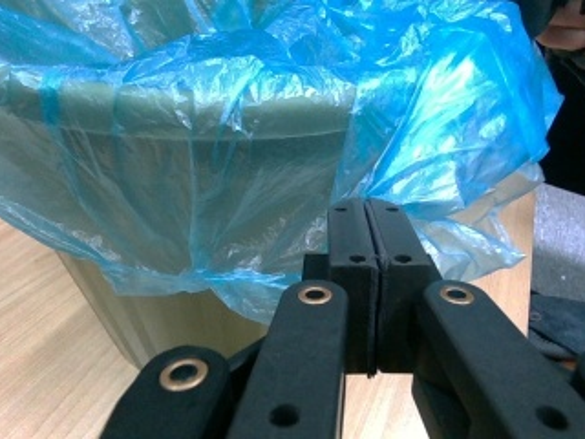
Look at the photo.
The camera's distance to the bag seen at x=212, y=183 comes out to 3.7 inches.
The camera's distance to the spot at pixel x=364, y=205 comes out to 4.2 inches.
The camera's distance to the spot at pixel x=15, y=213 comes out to 4.5 inches.
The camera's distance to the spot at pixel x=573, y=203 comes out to 55.9 inches.
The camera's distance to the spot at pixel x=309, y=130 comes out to 3.5 inches.
